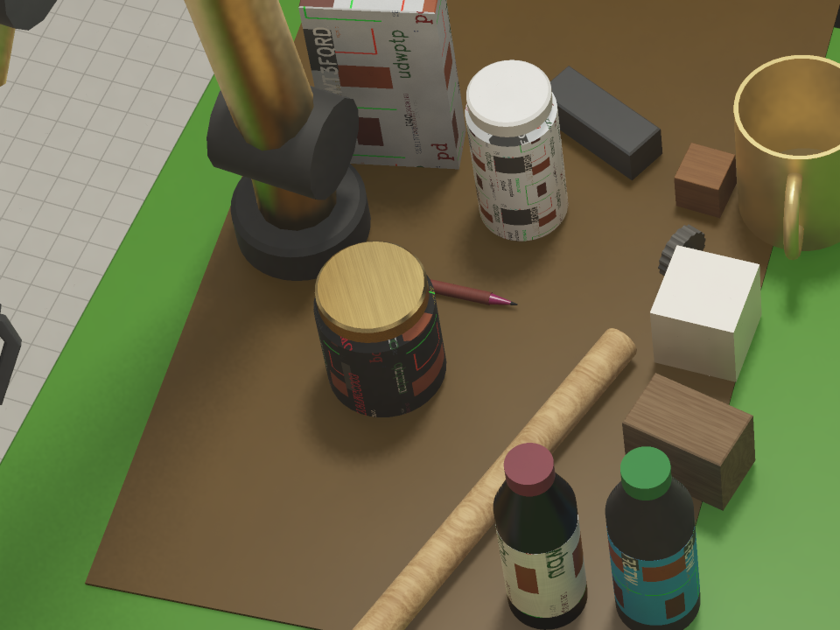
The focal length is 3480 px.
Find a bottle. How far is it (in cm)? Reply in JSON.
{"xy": [539, 540], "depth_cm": 210.2}
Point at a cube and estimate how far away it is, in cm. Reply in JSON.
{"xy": [705, 180], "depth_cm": 234.1}
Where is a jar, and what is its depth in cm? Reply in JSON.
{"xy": [516, 150], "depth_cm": 228.0}
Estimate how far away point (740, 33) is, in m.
2.453
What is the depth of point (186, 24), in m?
3.609
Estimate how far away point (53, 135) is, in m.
3.542
